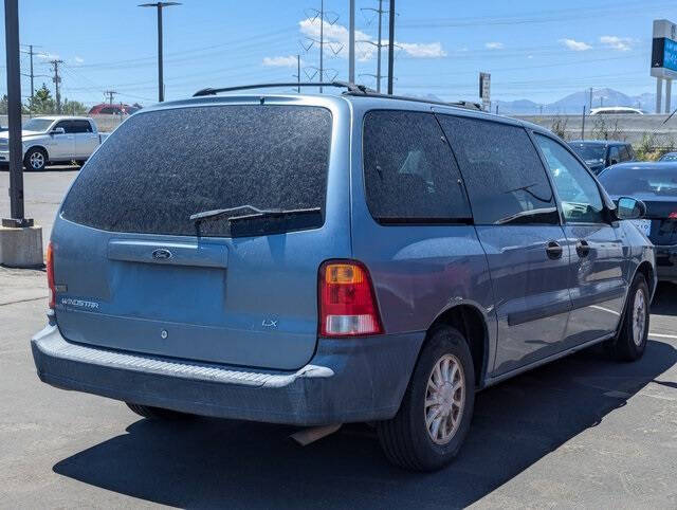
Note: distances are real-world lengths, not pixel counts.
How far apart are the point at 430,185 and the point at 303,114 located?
31.2 inches

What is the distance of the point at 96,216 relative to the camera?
14.8ft

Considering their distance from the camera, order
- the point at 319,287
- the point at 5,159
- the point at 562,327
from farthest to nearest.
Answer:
the point at 5,159, the point at 562,327, the point at 319,287

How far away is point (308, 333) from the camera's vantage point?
3.88 metres

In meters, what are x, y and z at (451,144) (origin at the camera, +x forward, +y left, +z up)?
(4.88, -0.61, 0.60)

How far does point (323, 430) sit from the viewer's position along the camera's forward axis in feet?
13.7

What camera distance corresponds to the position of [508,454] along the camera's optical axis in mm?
4871

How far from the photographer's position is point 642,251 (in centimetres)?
702

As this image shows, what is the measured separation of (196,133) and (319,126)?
654 mm

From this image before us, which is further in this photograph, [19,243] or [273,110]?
[19,243]

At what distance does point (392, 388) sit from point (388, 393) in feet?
0.11

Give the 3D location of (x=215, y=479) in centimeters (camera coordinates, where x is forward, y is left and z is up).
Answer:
(446, 61, -112)

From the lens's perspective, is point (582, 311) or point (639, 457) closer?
point (639, 457)

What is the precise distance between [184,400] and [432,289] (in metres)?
1.27

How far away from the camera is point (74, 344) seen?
15.0 feet

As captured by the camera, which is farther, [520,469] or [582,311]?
[582,311]

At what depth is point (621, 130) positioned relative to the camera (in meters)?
43.0

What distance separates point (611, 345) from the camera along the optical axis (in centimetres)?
693

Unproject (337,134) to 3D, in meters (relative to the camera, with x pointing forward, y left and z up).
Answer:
(4.12, 0.00, 0.55)

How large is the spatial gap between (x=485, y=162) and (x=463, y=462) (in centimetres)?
169

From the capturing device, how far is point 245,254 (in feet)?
13.2

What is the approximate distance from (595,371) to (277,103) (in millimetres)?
3707

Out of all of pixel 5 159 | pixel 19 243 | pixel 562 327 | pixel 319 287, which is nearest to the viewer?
pixel 319 287
